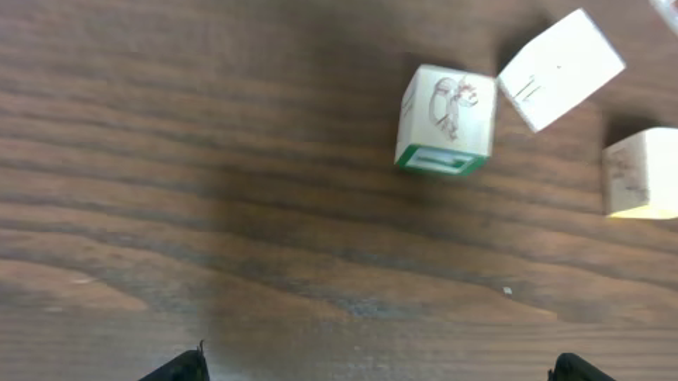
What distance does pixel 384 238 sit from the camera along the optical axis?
183mm

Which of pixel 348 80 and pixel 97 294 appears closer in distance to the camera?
pixel 97 294

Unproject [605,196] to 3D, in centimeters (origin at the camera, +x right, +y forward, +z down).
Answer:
(11.9, 19.4, 0.2)

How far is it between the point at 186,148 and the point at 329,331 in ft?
0.30

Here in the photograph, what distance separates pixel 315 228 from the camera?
0.18 metres

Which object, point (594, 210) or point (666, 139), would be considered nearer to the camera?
point (666, 139)

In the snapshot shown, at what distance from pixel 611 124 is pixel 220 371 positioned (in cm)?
19.8

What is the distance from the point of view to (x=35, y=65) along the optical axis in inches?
7.43

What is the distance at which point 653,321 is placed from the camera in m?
0.18

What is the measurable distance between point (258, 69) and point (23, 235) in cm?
10.7

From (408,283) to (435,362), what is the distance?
33mm

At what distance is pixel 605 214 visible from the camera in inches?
7.57

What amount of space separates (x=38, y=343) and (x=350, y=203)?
4.81 inches

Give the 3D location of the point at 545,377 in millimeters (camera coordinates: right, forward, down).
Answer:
(84, 176, 77)

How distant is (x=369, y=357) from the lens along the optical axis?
173mm

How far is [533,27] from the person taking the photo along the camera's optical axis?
0.685 ft

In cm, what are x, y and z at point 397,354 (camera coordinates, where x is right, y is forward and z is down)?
(2.3, 17.4, 6.4)

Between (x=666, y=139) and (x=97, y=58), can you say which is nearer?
(x=666, y=139)

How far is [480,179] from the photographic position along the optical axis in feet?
0.63

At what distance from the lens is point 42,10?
0.635 feet

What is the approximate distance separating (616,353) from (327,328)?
0.12m
